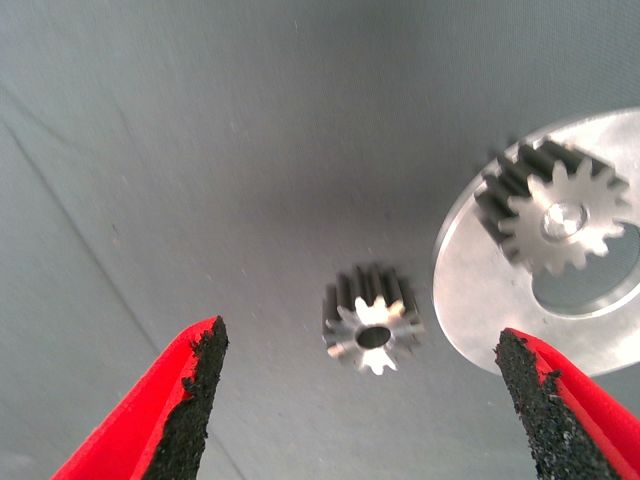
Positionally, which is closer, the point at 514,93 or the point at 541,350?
the point at 541,350

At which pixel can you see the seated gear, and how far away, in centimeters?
[558,216], 12.1 centimeters

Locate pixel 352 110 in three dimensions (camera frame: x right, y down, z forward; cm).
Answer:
(0.9, -4.8, 14.0)

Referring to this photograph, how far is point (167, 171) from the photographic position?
152mm

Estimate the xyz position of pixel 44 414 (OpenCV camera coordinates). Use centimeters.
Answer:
(-16.1, 9.7, 21.9)

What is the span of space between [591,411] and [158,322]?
0.178m

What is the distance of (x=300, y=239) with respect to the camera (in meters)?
0.167

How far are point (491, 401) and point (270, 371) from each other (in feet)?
0.409

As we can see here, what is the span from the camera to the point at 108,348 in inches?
7.73

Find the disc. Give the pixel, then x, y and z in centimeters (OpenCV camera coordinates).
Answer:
[480, 301], at (6.8, 2.6, 17.2)

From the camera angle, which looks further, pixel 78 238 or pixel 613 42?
pixel 78 238

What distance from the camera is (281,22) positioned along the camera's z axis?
0.127 metres

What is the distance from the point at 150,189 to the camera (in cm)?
15.6

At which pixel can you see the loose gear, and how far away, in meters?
(374,333), 0.167 meters

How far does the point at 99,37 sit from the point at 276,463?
0.790 ft

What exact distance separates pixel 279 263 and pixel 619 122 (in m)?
0.141

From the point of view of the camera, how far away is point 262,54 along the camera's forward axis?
0.132 m

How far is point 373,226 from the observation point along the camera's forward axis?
164 mm

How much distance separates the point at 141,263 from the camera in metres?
0.172

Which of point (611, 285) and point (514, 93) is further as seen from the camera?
point (611, 285)
